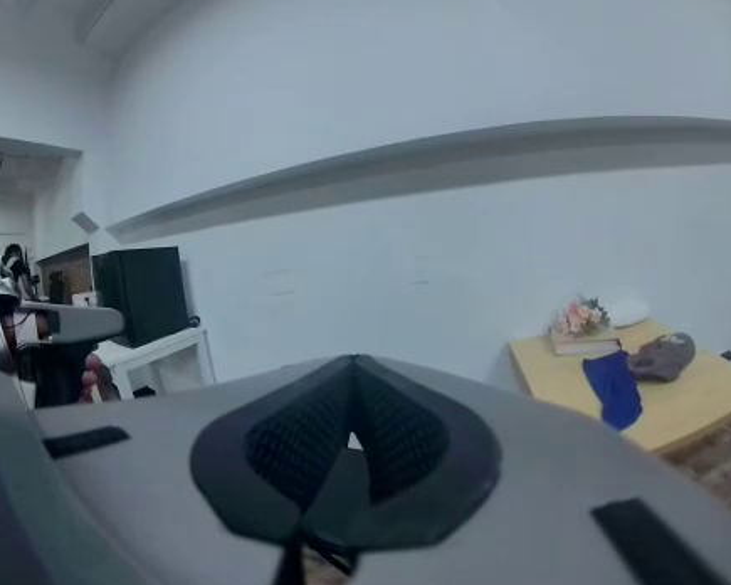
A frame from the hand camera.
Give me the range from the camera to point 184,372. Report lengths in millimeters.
1598 mm, roughly.
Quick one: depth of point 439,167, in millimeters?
863 mm from the camera.
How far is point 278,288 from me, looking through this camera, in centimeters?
That's 118.6 cm.
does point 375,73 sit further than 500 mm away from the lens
yes
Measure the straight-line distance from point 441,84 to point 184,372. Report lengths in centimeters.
About 222.3 cm apart.
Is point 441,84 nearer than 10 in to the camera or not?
no
